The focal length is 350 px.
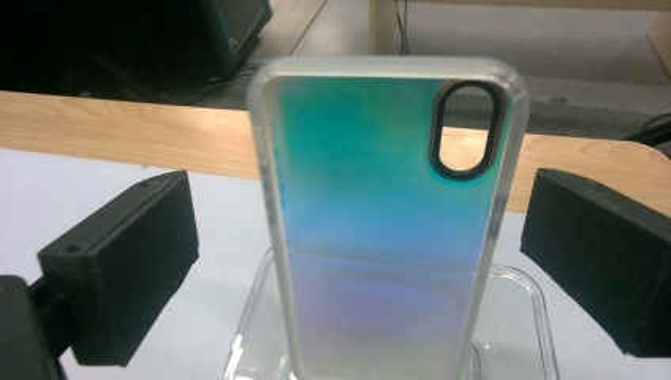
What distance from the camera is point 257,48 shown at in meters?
1.850

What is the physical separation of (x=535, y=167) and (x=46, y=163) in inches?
16.10

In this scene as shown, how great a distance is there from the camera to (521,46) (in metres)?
1.718

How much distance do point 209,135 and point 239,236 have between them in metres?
0.146

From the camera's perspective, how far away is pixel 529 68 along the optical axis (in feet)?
5.217

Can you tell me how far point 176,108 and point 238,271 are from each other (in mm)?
232

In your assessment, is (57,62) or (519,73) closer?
(57,62)

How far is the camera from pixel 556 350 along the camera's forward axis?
169mm

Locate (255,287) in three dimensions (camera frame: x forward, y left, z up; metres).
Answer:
(0.205, 0.047, -0.058)

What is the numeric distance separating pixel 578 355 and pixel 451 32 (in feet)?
6.629

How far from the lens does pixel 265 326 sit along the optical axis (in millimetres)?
189

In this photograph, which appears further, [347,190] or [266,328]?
[266,328]

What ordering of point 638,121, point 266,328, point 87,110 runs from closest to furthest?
point 266,328 → point 87,110 → point 638,121

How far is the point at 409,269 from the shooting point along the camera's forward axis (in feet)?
0.391

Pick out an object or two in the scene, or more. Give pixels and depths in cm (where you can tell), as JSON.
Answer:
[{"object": "iridescent teal phone case", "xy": [380, 206], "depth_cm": 10.7}, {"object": "clear holder", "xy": [519, 315]}]

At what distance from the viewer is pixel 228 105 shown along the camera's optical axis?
1466mm

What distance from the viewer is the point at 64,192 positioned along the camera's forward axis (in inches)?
10.65

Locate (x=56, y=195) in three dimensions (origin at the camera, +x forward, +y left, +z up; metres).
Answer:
(0.270, 0.220, -0.005)
